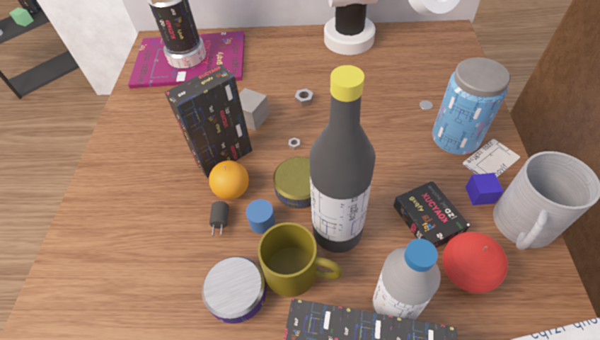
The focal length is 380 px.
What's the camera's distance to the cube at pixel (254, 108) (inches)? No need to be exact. Around 27 inches.
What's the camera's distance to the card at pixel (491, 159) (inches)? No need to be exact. Around 26 inches.
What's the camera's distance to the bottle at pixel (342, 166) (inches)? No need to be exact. Around 16 inches.
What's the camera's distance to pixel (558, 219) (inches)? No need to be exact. Around 19 inches.
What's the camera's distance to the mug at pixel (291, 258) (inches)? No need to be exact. Around 22 inches.
